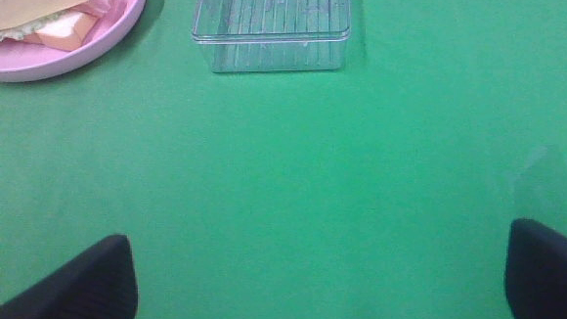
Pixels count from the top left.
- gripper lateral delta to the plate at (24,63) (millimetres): left: 253
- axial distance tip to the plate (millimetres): 343
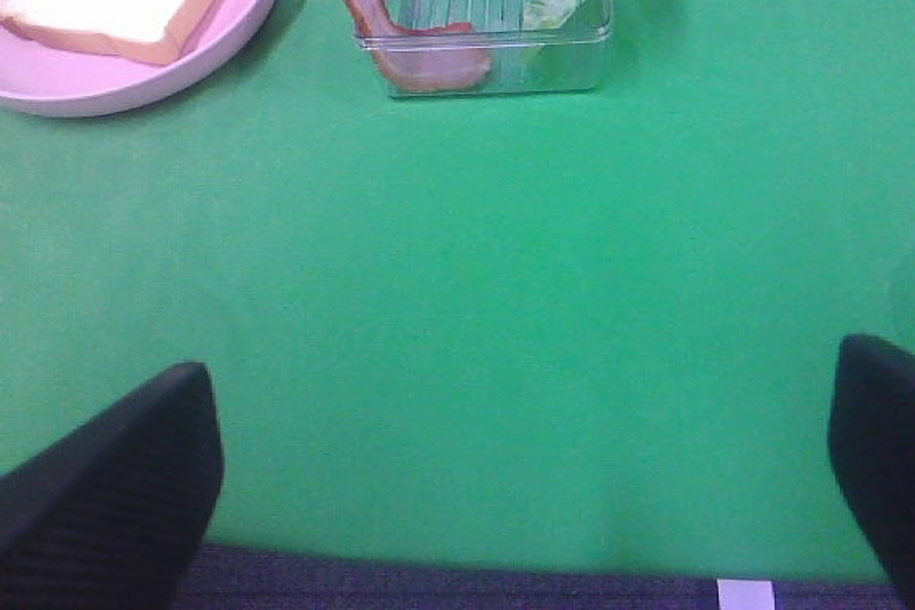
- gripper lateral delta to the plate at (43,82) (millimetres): left: 260
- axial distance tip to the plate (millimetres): 359
